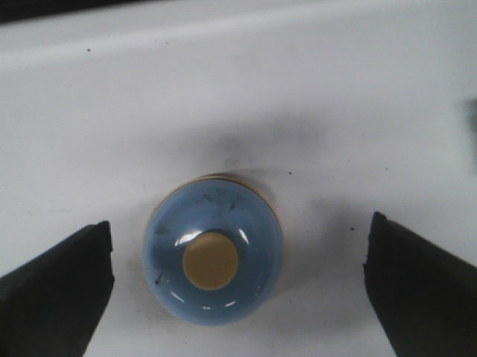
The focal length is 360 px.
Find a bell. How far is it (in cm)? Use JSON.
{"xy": [214, 259], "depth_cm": 13.5}
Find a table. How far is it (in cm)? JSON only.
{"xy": [224, 97], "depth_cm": 18.1}
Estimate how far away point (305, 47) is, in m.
0.185
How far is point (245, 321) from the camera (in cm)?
17.4
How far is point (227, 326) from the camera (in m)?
0.173
